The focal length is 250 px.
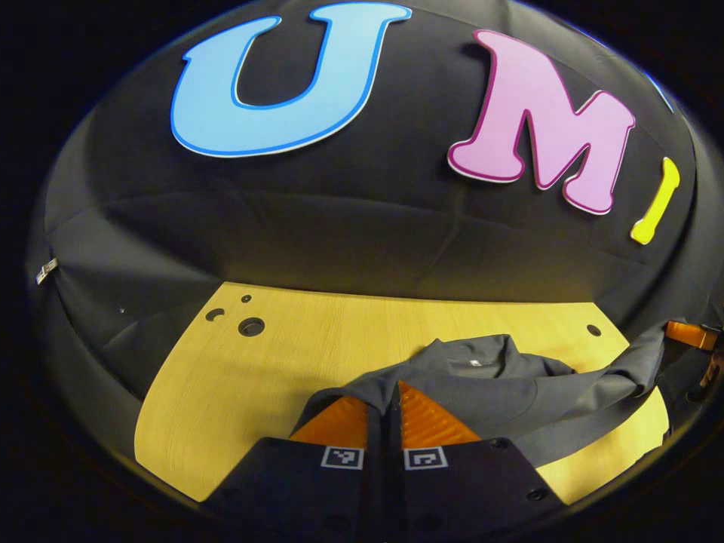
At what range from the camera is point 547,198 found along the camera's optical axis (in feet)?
0.919

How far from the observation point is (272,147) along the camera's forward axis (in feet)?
0.829

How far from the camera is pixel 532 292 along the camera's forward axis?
454mm

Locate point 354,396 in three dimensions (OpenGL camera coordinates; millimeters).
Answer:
(-6, -80, -120)

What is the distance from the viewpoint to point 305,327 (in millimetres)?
427

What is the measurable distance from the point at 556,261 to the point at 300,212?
1.592 feet

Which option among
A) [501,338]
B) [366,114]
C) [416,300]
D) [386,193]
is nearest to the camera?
[366,114]

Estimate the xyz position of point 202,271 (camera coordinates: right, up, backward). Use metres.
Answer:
(-0.351, 0.004, -0.447)

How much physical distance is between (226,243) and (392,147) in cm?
32.5

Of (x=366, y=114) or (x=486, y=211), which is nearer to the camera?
(x=366, y=114)

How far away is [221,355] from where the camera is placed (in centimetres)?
35.4

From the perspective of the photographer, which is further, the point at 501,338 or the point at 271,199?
the point at 501,338

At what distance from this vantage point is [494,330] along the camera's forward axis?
423 millimetres

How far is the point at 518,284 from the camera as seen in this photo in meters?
0.434

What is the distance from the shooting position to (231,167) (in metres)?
0.272

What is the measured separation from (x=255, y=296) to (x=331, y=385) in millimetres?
277

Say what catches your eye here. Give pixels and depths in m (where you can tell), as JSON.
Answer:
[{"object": "wooden table", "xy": [243, 392], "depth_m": 0.299}, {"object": "collar", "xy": [481, 354], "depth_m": 0.355}, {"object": "grey garment", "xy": [500, 385]}]

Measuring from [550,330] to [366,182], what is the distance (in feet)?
1.726
